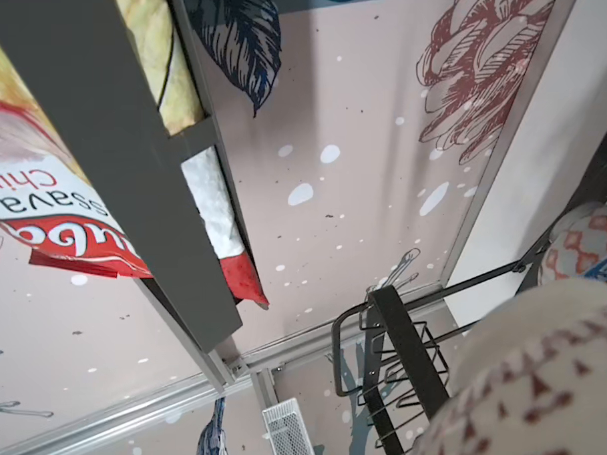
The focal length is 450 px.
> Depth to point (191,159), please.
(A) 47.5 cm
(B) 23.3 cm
(B)
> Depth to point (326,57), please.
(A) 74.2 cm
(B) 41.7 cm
(B)
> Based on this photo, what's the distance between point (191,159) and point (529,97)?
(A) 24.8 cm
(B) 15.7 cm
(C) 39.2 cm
(C)
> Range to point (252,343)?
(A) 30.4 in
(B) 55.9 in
(A)
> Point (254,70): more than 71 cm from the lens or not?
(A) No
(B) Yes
(A)
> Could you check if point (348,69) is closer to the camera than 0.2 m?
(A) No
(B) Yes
(A)
